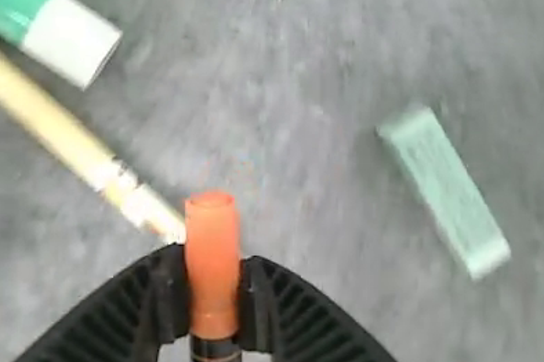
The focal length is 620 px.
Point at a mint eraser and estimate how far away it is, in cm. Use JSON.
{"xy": [442, 189], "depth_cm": 21.6}
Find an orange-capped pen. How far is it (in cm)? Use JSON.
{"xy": [211, 242], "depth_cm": 12.1}
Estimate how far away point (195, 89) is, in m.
0.202
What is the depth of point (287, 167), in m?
0.211
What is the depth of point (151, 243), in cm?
21.1
